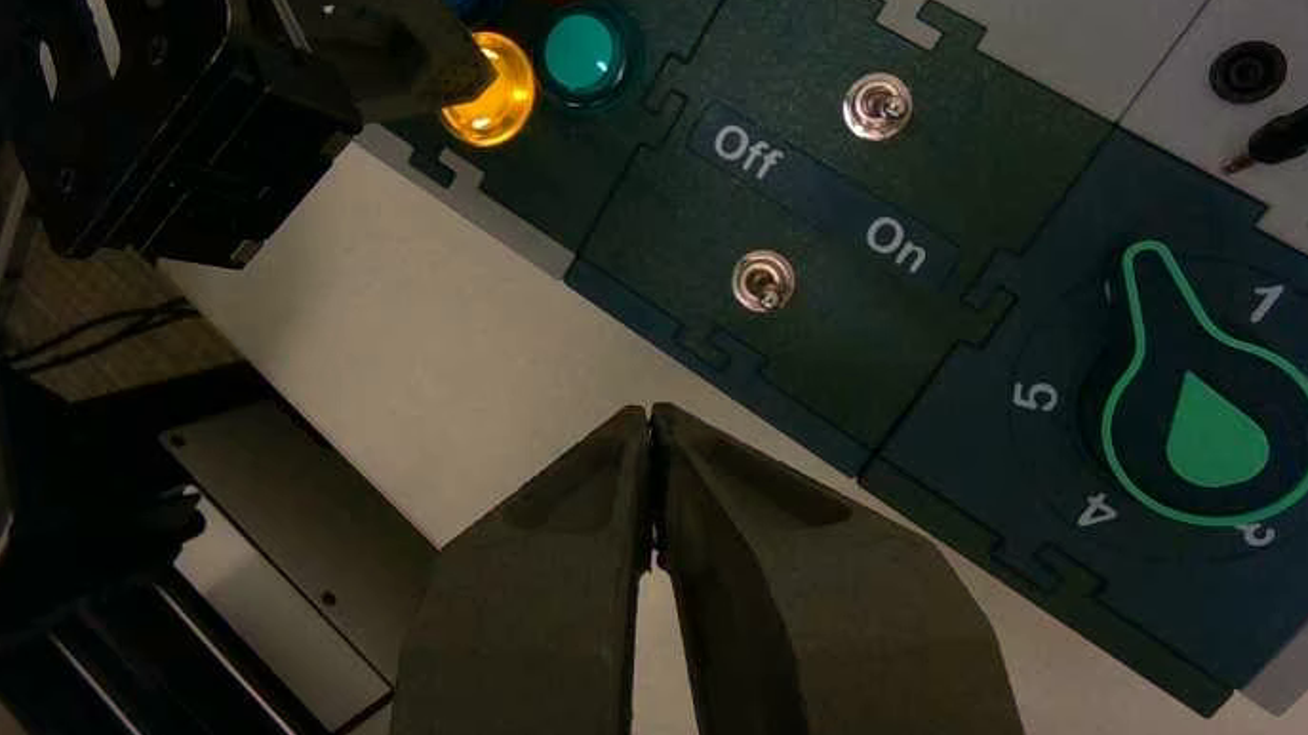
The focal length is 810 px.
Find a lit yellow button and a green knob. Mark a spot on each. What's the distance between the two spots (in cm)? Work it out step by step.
Lit yellow button: pixel (499, 99), depth ≈ 23.1 cm
Green knob: pixel (1208, 410), depth ≈ 17.2 cm
Gap across the image ≈ 17.8 cm
Depth gap = 23.1 − 17.2 = 5.9 cm
Distance = √(gap across the image² + depth gap²) = √(17.8² + 5.9²) = 18.8 cm
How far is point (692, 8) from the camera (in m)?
0.218
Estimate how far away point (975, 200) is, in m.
0.201
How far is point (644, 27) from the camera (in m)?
0.222
